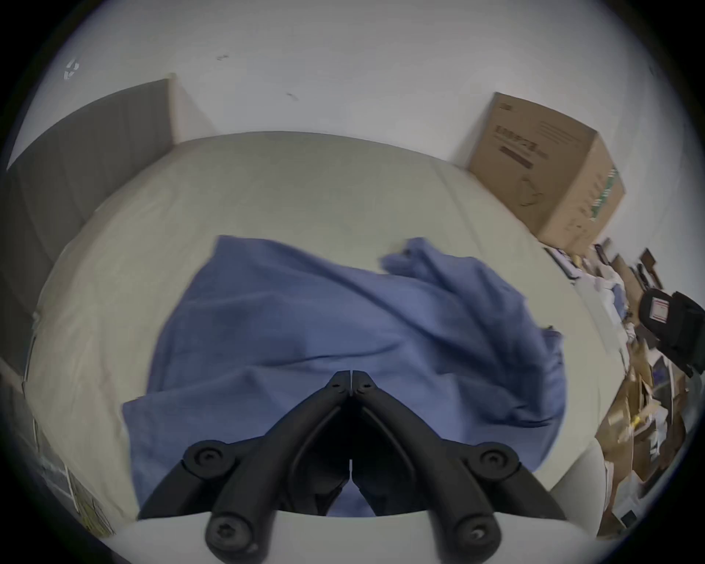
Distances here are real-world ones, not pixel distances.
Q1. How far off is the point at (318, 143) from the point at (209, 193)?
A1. 461 mm

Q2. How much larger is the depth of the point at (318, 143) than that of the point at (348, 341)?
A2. 431 mm

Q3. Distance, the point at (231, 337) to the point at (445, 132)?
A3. 1143 mm

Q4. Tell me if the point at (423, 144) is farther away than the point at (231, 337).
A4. yes

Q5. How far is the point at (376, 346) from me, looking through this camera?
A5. 199 mm

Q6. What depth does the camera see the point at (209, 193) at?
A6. 333 mm

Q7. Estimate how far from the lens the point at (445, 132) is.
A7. 778 mm

